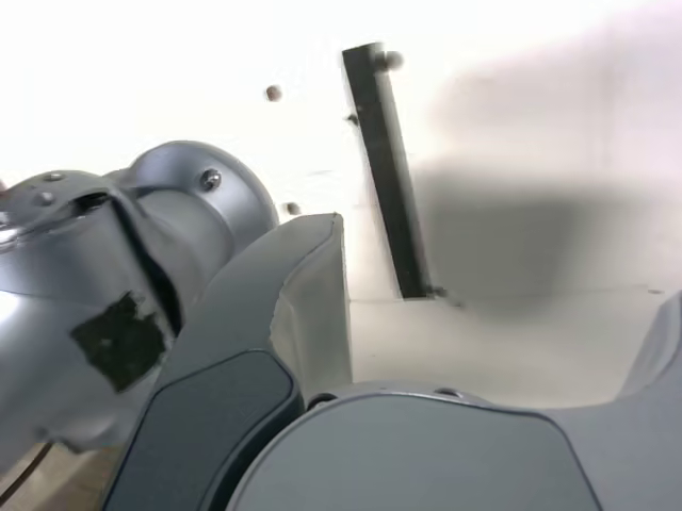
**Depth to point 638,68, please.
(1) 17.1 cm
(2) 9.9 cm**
1

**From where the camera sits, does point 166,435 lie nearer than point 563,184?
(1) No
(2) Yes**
2

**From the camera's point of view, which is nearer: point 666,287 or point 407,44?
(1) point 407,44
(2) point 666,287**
1

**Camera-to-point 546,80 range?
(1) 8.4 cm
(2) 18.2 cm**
2

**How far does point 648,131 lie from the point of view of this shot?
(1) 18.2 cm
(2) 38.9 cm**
1

